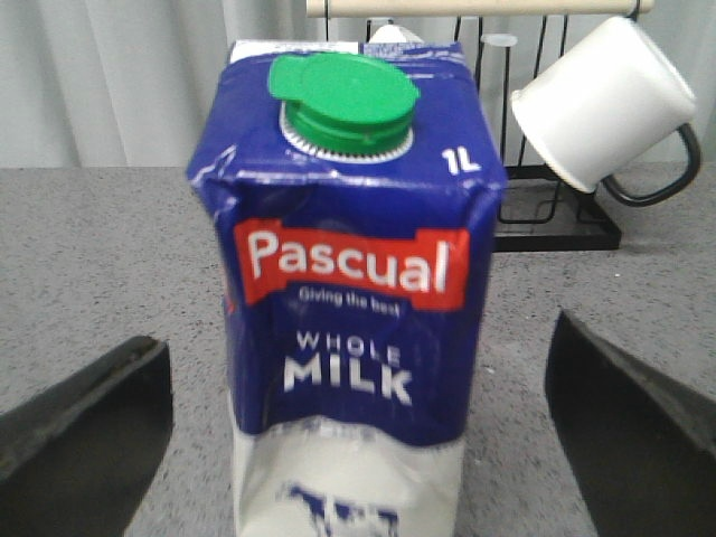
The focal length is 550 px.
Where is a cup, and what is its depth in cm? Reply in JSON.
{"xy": [612, 97], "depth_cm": 34.7}
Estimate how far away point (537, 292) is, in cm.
39.1
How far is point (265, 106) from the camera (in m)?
0.132
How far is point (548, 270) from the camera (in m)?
0.415
